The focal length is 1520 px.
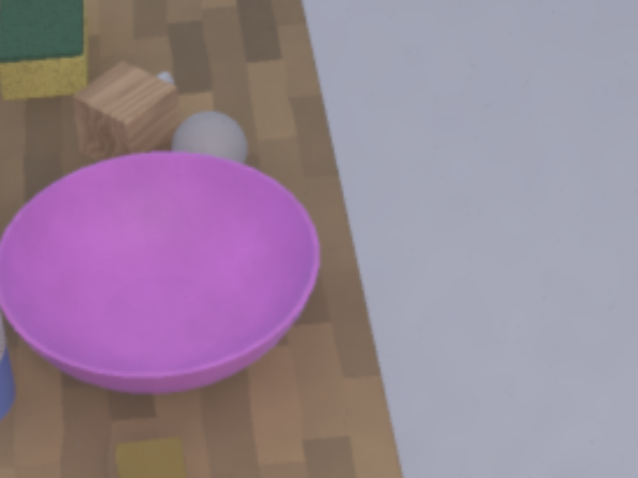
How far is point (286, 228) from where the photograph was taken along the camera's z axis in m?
0.894

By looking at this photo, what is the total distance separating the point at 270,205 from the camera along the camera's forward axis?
90.5cm

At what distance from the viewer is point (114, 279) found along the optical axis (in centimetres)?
91.3

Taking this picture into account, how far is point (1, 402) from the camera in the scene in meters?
0.832

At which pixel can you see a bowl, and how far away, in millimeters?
[156, 270], 919 millimeters

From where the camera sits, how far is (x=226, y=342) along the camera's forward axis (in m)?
0.875

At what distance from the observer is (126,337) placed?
2.884 feet

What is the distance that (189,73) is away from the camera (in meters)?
1.074

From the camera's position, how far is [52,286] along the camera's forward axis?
0.889 m
